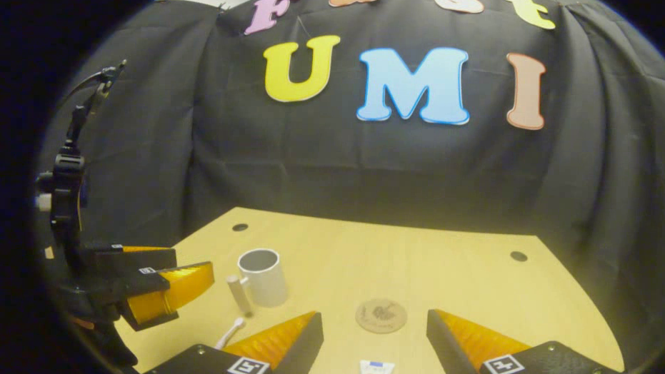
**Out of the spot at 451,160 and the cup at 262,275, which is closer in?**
Should be the cup at 262,275.

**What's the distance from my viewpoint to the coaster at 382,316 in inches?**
The coaster at 382,316 sits about 12.9 inches away.

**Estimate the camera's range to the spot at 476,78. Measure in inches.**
The depth is 22.5 inches.

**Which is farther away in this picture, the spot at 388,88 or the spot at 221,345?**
Farther: the spot at 388,88

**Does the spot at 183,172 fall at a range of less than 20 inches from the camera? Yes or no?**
no

